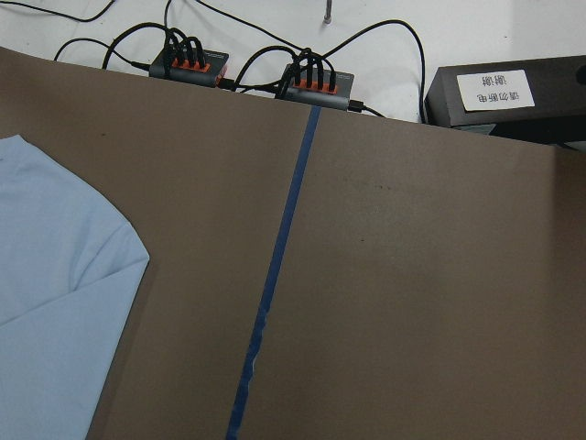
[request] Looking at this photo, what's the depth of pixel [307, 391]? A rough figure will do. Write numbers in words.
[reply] thirty-seven centimetres
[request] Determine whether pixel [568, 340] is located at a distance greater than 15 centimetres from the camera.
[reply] yes
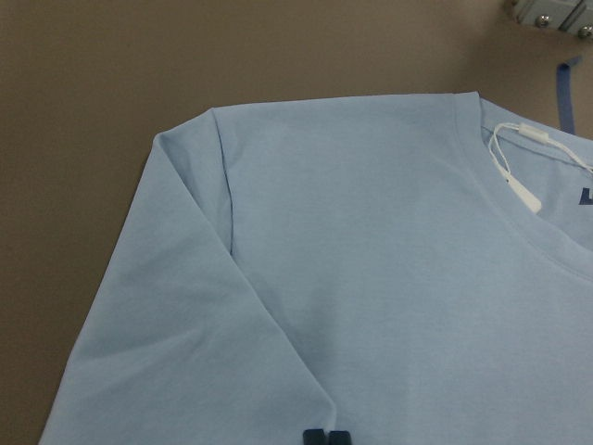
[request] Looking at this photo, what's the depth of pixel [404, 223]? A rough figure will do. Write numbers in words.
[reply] twenty-three centimetres
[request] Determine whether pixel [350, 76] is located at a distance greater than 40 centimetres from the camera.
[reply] no
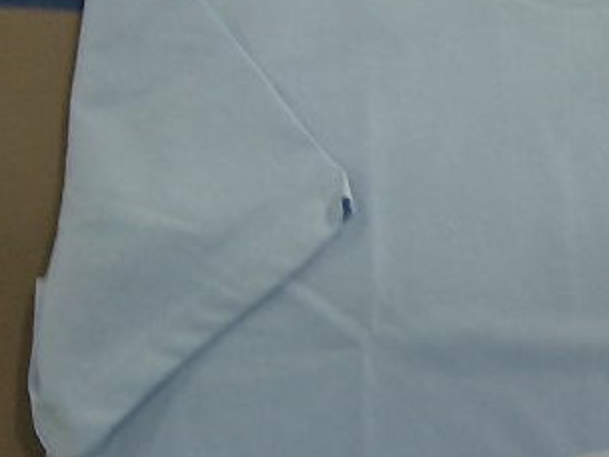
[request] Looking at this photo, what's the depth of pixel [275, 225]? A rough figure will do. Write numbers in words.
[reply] forty-two centimetres
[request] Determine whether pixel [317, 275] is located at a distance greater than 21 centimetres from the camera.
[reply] yes
